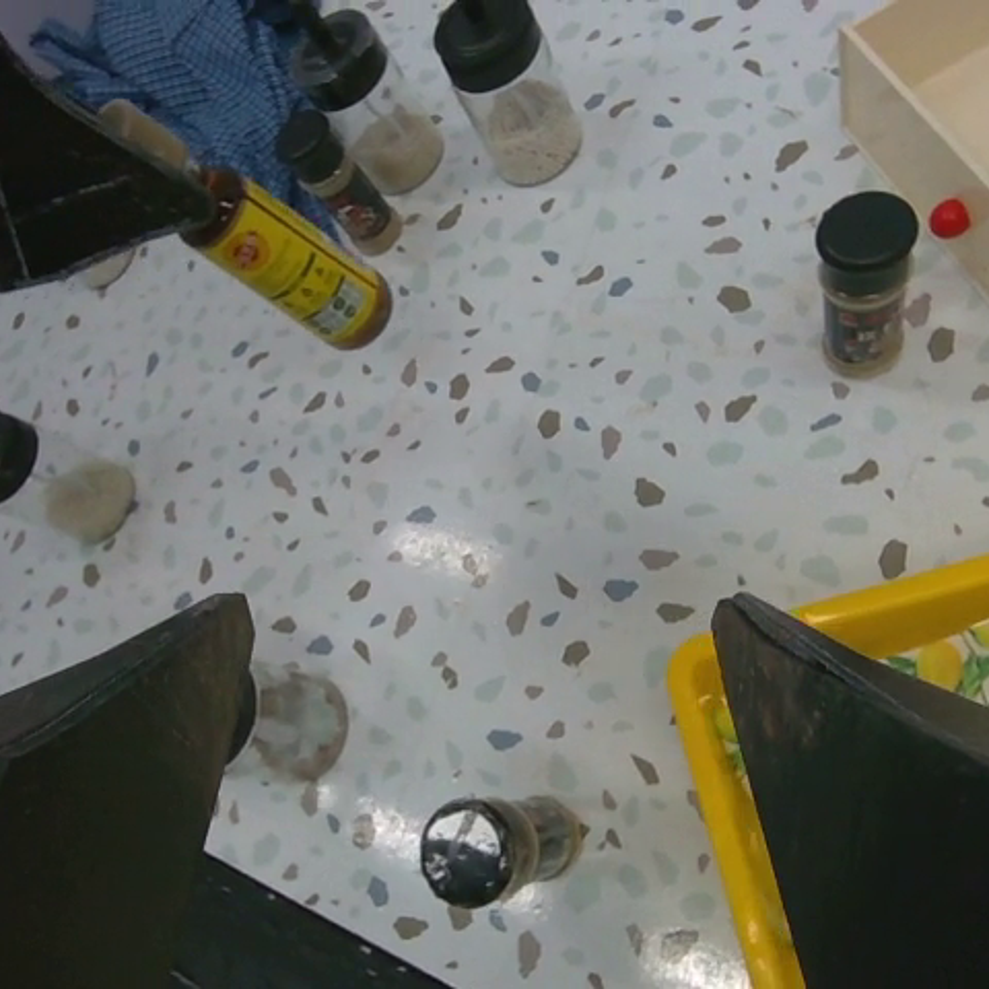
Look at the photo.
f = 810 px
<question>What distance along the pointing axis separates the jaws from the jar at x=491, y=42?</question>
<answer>0.421 metres.</answer>
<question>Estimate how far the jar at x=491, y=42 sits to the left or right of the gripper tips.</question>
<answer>0.004 metres right.</answer>
